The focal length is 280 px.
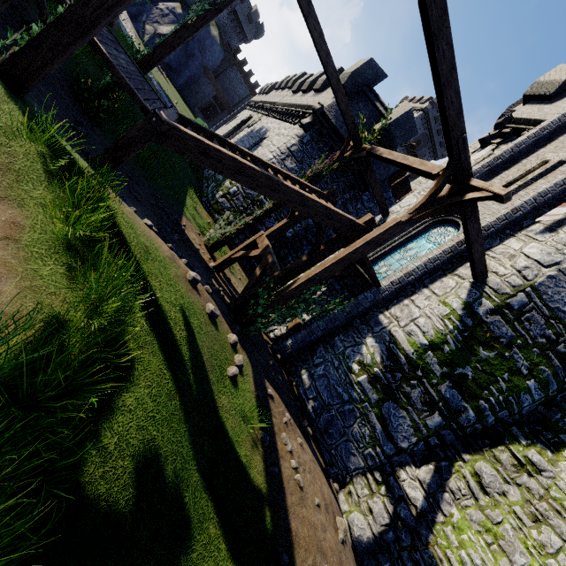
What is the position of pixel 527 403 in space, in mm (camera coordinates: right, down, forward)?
(7014, 3462, 8117)

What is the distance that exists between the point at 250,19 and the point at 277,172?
173ft

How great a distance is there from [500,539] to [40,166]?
1181cm

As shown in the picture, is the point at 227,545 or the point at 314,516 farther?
the point at 314,516

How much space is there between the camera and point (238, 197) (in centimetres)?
1630

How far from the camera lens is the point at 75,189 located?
394 centimetres

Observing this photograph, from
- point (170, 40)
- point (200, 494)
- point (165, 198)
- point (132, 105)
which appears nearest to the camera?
point (200, 494)

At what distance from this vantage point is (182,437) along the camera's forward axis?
368 centimetres

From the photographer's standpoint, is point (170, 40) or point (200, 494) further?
point (170, 40)

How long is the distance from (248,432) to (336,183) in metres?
13.9

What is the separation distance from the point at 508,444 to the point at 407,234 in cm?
766

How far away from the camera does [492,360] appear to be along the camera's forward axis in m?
8.13

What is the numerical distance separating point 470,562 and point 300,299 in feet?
24.2

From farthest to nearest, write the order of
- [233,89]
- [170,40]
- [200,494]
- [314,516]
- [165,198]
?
[233,89], [165,198], [170,40], [314,516], [200,494]

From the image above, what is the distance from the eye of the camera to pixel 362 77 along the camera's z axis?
1445 centimetres

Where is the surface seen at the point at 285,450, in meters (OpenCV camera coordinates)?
(0.05, 3.57, 6.04)

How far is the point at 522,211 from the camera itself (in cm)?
915

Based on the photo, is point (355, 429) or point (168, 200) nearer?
point (355, 429)

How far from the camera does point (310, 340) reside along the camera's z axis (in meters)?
10.2

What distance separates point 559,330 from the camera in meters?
7.87

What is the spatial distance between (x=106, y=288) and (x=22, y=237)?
37.6 inches

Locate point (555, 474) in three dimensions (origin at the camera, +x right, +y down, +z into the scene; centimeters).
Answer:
(716, 502, 743)

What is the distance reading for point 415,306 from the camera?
9.34 metres
